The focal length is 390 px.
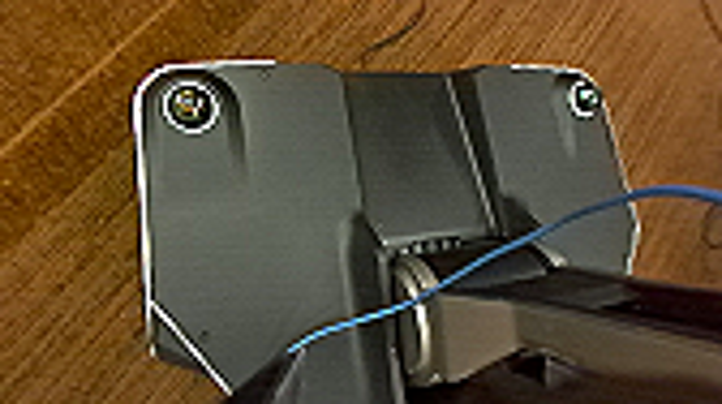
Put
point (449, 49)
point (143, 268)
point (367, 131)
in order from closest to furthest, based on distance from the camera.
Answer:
1. point (143, 268)
2. point (367, 131)
3. point (449, 49)

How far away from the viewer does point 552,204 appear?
53.0 cm

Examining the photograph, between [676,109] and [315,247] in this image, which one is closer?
[315,247]

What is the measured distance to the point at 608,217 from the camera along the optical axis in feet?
1.843

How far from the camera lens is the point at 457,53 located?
0.860m

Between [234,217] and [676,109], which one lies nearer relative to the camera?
[234,217]

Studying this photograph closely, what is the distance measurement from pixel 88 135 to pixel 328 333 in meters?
0.528

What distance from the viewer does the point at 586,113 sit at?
57.3 cm

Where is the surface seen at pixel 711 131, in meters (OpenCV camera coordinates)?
(1.019, -0.206, 1.131)

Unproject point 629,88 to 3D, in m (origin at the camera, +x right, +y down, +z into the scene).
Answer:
(0.718, -0.305, 1.041)

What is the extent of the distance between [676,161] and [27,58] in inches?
58.14

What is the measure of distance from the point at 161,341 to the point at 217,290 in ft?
0.227

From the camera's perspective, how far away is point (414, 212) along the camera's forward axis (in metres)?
0.487

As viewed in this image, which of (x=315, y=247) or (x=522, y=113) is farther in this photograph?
(x=522, y=113)

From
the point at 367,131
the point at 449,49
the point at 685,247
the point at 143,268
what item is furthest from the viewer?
the point at 685,247

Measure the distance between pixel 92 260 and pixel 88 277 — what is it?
0.089ft

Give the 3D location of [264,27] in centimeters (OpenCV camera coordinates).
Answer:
(-18.1, -32.6, 72.9)

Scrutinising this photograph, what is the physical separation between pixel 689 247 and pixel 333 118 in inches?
44.75

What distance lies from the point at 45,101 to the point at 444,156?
0.625m

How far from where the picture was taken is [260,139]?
0.423m

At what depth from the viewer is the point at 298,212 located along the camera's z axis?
0.415 metres

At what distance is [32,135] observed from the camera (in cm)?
60.5

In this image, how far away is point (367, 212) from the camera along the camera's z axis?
0.468 meters
